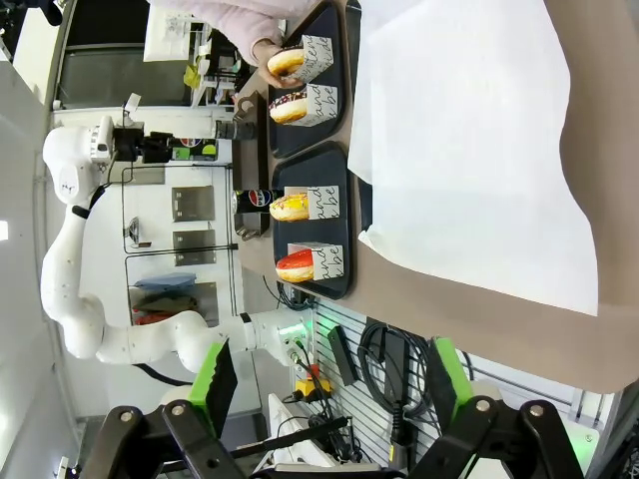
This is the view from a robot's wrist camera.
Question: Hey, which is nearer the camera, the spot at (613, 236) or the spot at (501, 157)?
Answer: I'd say the spot at (613, 236).

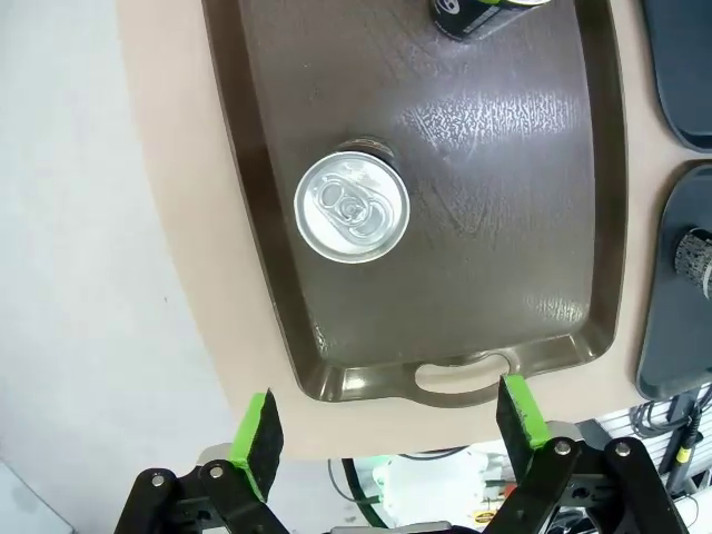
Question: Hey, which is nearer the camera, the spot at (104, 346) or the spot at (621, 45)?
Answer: I'd say the spot at (621, 45).

